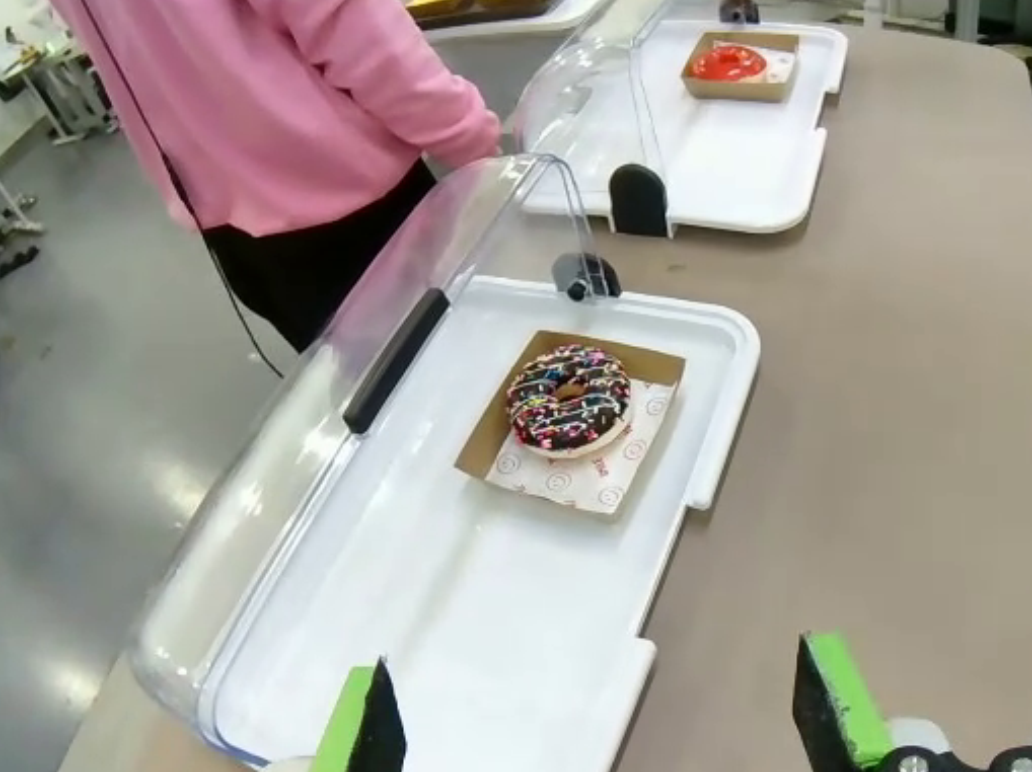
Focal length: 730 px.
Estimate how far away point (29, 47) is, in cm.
363.8
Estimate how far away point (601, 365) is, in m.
0.541
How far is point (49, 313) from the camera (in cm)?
270.4
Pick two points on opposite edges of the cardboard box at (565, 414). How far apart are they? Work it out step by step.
Real span ≈ 13.1 cm
Edge pixels: (498, 391), (657, 446)
Span in the image = √((657 - 498)² + (446 - 391)²) = 168 px
